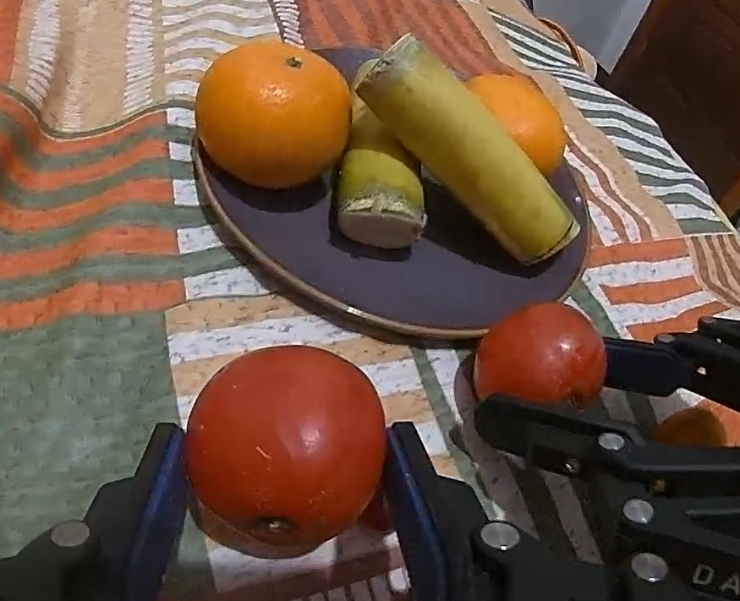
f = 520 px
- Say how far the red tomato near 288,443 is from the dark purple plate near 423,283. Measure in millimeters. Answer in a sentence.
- The real-world distance between the red tomato near 288,443 and the dark purple plate near 423,283 is approximately 121 millimeters.
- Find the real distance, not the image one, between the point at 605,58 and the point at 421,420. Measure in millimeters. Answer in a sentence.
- Between the point at 605,58 and the point at 421,420, the distance is 2342 millimeters.
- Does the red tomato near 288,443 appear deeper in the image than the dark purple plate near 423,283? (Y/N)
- N
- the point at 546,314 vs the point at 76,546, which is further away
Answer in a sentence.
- Between the point at 546,314 and the point at 76,546, the one lying at greater depth is the point at 546,314.
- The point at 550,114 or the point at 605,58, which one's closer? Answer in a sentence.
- The nearer to the camera, of the point at 605,58 and the point at 550,114, is the point at 550,114.
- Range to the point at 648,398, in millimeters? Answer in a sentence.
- The distance from the camera to the point at 648,398 is 202 millimeters.
